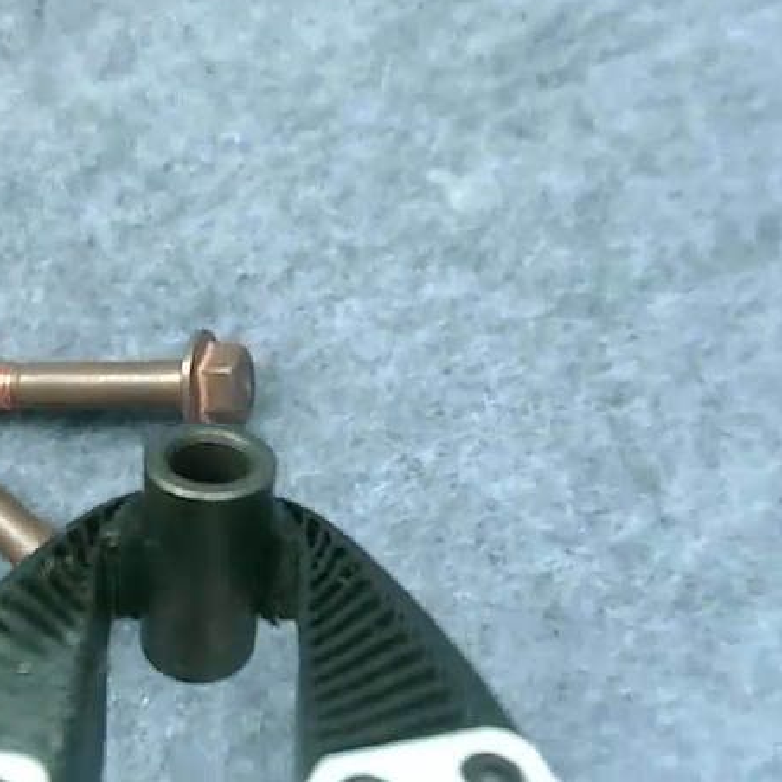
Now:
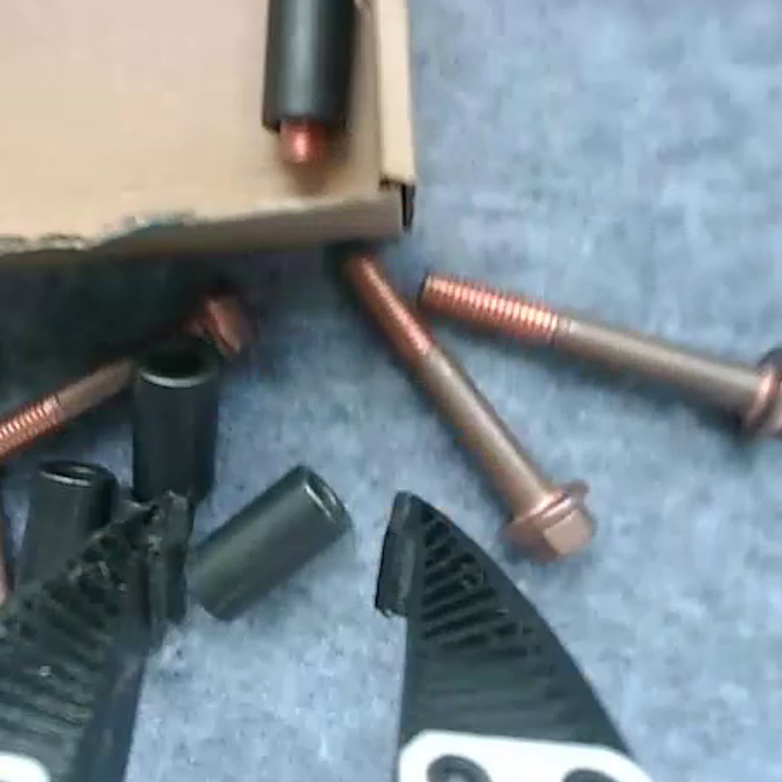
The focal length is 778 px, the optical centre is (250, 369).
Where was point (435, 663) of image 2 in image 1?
on the gripper
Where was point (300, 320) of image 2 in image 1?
out of view
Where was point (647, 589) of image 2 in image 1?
hidden
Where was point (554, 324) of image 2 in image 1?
[8, 382]
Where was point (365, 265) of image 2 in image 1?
out of view
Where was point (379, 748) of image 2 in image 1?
out of view
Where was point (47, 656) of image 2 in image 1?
on the gripper
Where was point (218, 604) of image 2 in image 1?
out of view
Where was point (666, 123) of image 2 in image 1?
[65, 154]
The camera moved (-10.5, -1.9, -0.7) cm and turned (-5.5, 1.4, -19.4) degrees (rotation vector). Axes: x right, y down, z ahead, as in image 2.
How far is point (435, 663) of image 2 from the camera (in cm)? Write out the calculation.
Same point in image 1: it moves with the camera, so can't triangulate
Estimated depth ≈ 8.9 cm
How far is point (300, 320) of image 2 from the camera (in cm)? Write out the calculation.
Same point in image 1: out of view, so can't triangulate
Estimated depth ≈ 17.3 cm
